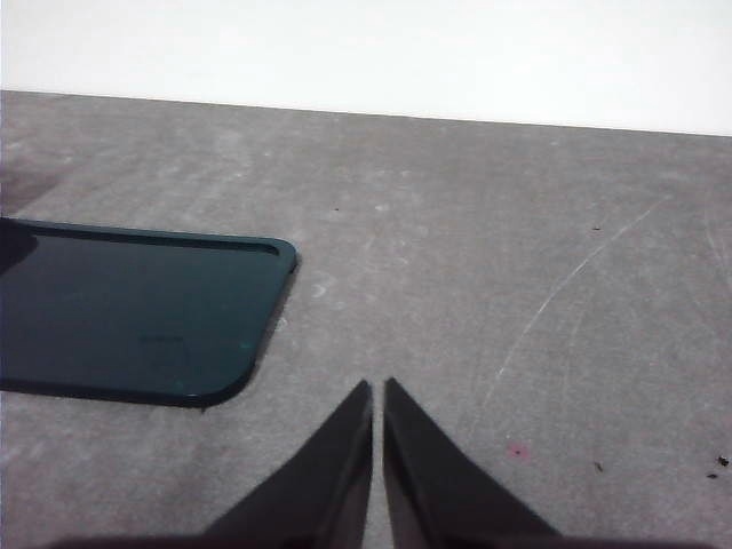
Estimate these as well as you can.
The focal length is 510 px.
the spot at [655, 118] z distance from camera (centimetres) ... 65
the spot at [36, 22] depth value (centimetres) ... 67
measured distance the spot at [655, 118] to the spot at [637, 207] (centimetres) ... 24
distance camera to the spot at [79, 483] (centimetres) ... 23
